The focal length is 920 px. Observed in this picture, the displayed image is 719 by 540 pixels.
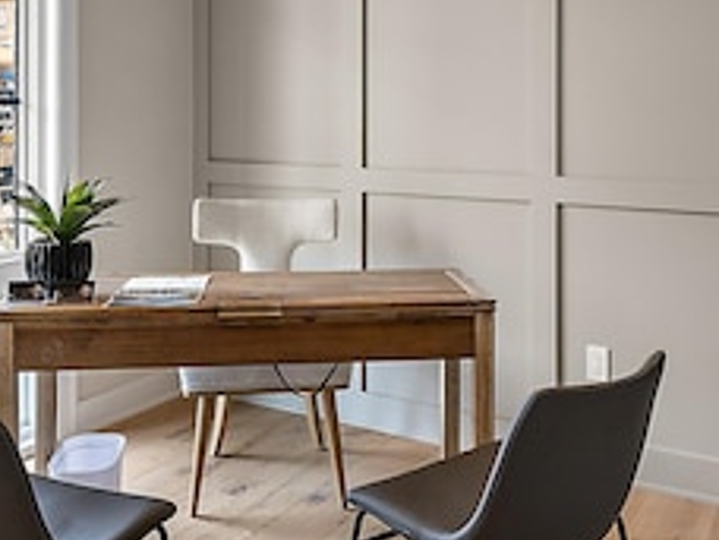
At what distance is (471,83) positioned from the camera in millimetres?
3265

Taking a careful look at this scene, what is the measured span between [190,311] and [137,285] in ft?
1.00

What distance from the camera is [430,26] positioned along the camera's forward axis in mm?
3314

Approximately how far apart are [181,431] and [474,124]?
162 cm

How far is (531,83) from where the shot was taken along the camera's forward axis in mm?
3126

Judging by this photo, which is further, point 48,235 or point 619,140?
point 619,140

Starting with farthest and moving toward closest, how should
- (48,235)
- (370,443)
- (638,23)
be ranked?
(370,443) > (638,23) > (48,235)

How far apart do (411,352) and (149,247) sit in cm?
183

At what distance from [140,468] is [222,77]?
1.59 m

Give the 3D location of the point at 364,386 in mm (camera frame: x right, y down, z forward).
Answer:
(20, 424, 3699)

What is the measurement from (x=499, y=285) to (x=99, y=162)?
159 cm

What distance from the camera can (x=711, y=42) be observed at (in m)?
2.79

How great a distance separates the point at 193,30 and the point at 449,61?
4.06 ft

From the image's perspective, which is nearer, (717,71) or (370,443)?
(717,71)

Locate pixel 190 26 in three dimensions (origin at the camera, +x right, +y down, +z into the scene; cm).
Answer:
(-73, -106, 389)

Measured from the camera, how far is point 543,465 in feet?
5.55

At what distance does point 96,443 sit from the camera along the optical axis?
282cm

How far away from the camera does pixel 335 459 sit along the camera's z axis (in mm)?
3045

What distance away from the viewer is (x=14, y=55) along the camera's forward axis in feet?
10.8

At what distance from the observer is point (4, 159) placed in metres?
3.33

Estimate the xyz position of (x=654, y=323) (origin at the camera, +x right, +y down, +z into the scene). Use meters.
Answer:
(0.96, 0.15, 3.05)

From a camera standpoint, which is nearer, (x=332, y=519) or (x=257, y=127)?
(x=332, y=519)

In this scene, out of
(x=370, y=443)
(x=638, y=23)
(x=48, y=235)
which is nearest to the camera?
(x=48, y=235)
